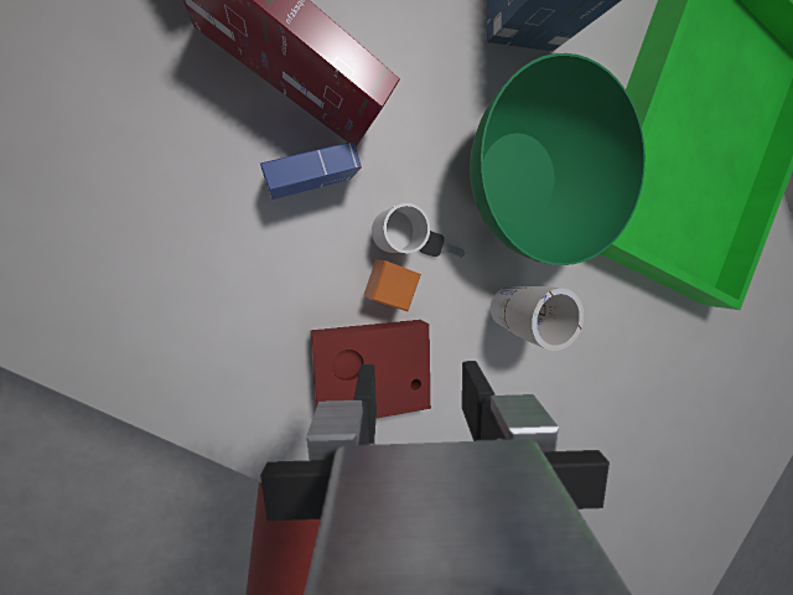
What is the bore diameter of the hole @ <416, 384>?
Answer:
0.010 meters
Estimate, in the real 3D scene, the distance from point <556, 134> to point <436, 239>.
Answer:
0.147 meters
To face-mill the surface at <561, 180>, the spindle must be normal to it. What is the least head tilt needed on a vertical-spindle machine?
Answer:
44°
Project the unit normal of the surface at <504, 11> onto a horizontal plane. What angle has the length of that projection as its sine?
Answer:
90°
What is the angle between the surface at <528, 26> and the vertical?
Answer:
0°
